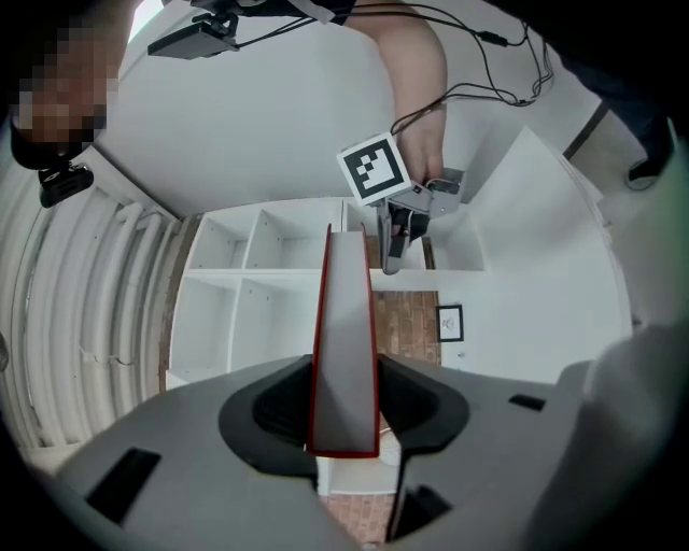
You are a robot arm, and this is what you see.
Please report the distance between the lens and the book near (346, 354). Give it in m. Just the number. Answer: 0.092
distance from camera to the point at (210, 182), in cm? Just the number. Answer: 79.0
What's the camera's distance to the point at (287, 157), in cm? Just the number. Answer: 70.8
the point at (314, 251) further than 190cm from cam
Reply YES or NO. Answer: NO
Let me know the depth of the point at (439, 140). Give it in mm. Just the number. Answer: 150
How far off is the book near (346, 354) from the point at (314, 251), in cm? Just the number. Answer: 71.8
